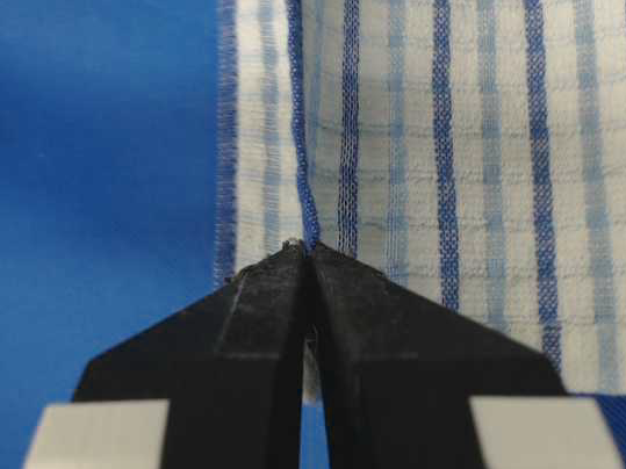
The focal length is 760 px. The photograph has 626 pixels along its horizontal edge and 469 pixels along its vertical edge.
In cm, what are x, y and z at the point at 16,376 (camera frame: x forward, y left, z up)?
(23.4, 9.3, -4.5)

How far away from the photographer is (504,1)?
214mm

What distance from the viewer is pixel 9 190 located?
24.3 cm

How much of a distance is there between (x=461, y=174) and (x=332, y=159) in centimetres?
3.5

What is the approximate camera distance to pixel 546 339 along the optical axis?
197mm

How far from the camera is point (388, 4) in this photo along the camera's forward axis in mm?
210

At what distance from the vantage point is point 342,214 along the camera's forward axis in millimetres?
200

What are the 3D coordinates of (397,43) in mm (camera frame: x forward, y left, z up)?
(209, -23, 53)

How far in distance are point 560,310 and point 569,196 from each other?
3.1 centimetres

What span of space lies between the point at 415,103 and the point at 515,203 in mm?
38

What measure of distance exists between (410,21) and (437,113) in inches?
1.06

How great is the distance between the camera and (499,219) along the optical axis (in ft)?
0.666

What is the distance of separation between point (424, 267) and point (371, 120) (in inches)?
1.67

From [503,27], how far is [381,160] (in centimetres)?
5.3

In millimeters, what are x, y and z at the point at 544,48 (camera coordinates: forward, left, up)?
(212, -65, 52)

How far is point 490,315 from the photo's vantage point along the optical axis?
0.198 m

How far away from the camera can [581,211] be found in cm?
20.2

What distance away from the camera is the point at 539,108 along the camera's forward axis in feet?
0.689
